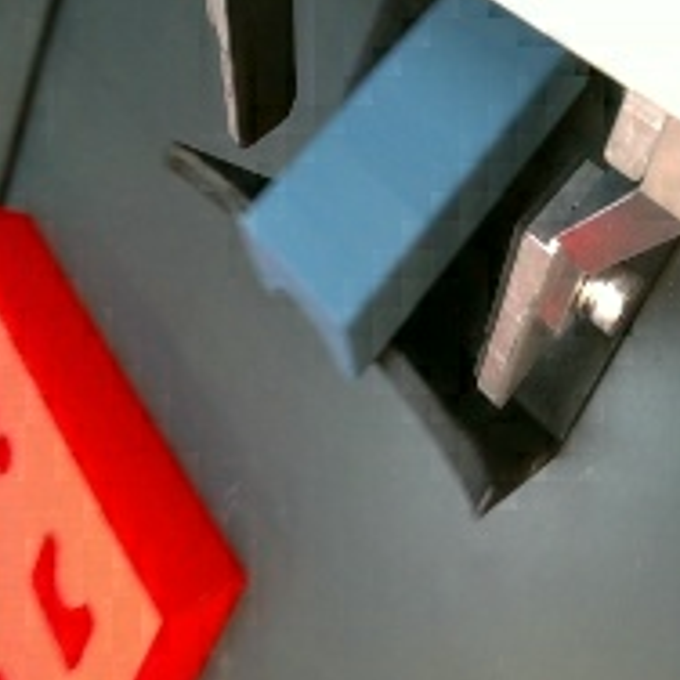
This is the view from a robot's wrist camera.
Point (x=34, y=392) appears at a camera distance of 0.25 m.
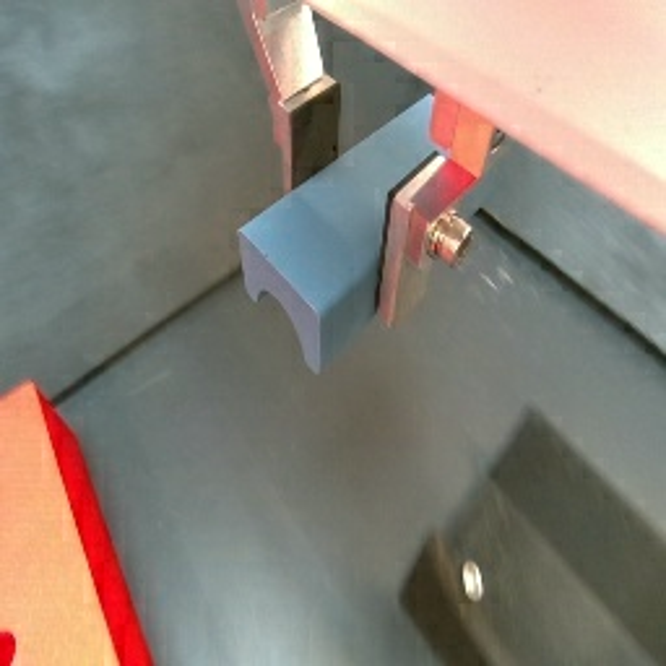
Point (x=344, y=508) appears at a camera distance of 0.24 m.
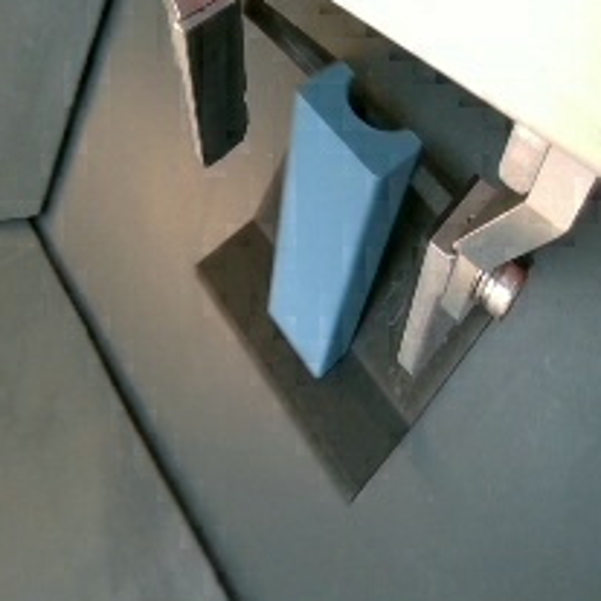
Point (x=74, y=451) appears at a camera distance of 0.31 m.
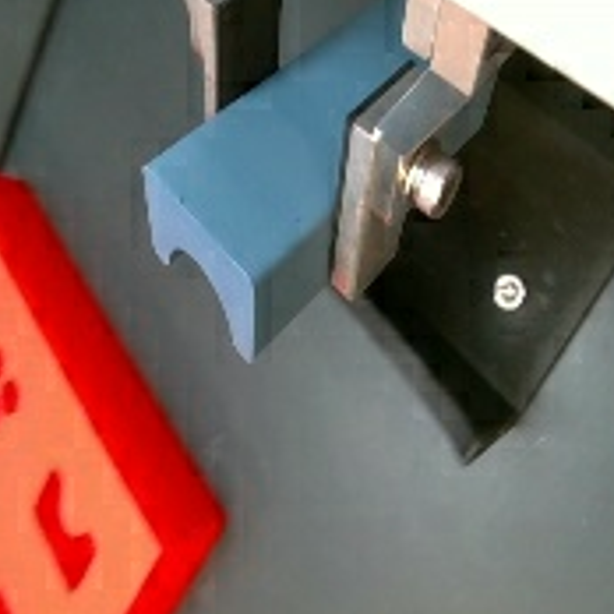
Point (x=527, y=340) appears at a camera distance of 0.21 m.
